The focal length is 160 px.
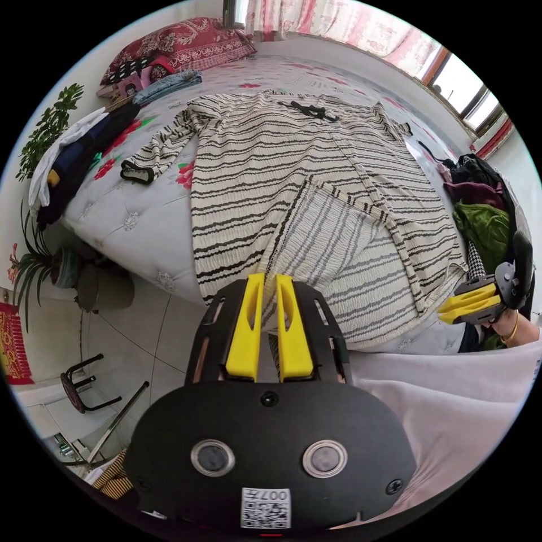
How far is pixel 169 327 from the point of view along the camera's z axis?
0.86 meters

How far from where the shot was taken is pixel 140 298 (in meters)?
0.87

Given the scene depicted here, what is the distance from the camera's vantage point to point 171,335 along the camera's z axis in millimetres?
851

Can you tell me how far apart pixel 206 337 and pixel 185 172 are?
261mm

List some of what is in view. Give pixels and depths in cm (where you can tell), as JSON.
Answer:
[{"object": "bed", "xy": [129, 221]}, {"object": "red patterned pillow", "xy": [181, 45]}, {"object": "potted plant", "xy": [44, 265]}, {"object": "white striped long sleeve", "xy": [266, 158], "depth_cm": 21.9}]

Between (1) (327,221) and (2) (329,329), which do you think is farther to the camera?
(1) (327,221)

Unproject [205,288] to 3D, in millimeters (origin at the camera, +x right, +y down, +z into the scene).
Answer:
(-79, 16, 178)

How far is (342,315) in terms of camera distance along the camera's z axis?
0.18m

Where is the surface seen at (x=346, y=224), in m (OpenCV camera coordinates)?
(0.104, -0.069, 0.202)

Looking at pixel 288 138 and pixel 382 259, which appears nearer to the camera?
pixel 382 259

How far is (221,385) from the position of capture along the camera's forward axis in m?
0.05

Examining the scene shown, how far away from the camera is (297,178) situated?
8.23 inches

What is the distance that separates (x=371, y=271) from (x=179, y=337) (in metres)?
1.06

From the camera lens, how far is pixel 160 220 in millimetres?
181

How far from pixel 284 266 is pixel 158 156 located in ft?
0.99

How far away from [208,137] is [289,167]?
169 mm

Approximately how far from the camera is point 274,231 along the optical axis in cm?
18.3

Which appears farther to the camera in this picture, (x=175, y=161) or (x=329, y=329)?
(x=175, y=161)
